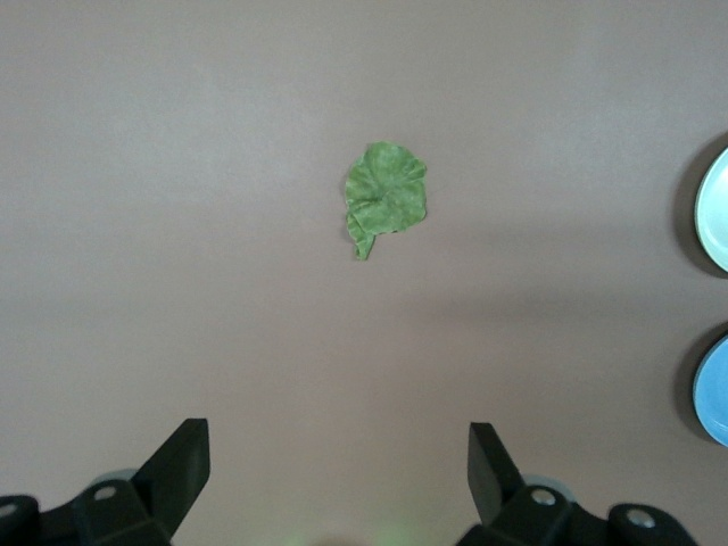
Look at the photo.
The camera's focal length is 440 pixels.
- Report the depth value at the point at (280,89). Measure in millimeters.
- Its depth is about 541 mm.
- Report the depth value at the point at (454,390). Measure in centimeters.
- It's roughly 60.8 cm from the lens.
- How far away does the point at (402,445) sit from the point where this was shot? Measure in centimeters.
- 62.3 cm from the camera.
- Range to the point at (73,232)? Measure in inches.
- Roughly 22.7 in.
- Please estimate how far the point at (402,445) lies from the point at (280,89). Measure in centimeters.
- Around 50.2 cm.
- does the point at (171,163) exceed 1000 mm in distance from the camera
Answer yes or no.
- no
